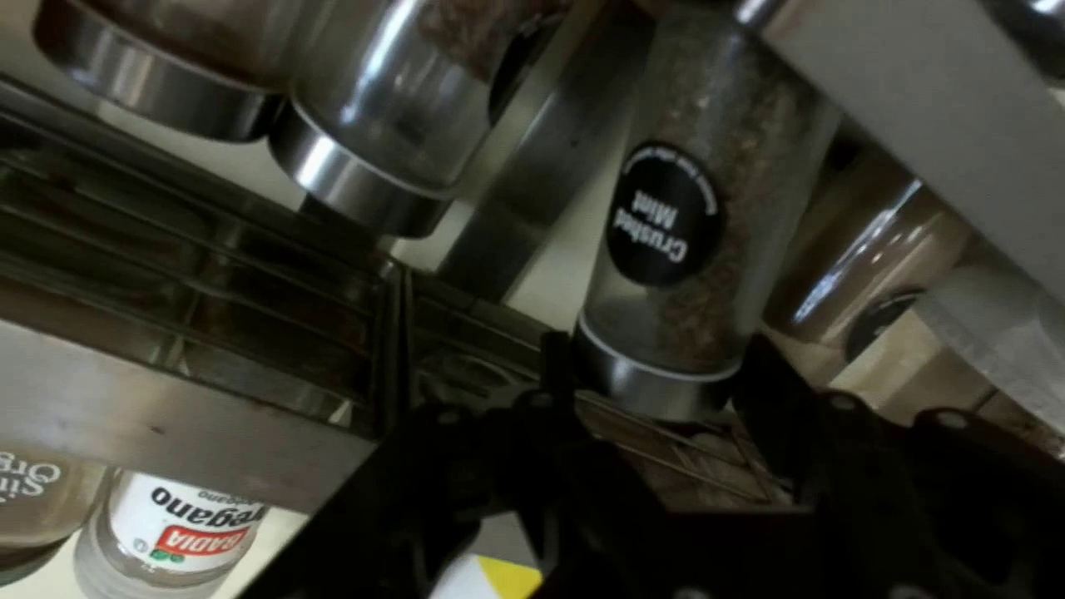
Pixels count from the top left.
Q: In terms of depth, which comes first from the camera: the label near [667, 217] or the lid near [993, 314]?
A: Going with the label.
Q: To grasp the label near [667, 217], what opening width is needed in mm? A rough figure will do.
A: 25 millimetres
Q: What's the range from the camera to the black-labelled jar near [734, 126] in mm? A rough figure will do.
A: It's about 116 millimetres away.
